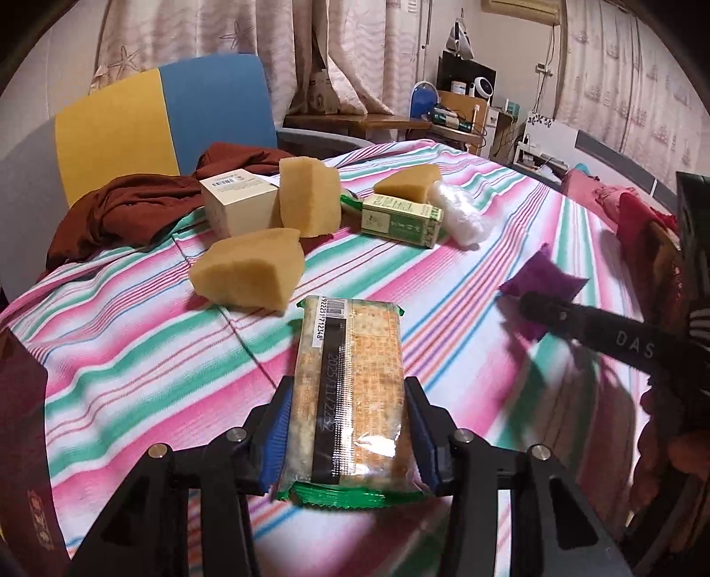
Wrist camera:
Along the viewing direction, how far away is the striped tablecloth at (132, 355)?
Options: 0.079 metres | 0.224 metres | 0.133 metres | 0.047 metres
0.133 metres
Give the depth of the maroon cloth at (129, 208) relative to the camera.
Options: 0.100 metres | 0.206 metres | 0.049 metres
0.206 metres
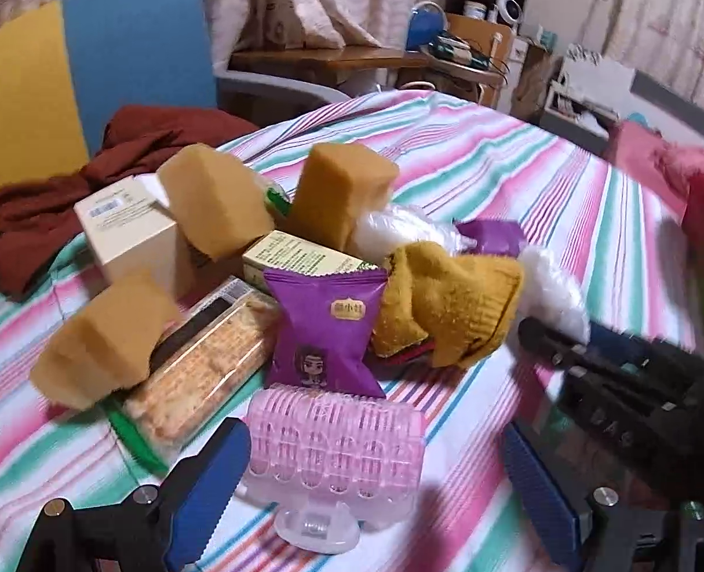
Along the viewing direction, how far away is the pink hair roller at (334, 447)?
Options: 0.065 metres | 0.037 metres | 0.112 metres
0.112 metres
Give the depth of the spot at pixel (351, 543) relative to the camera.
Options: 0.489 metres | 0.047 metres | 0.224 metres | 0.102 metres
0.102 metres
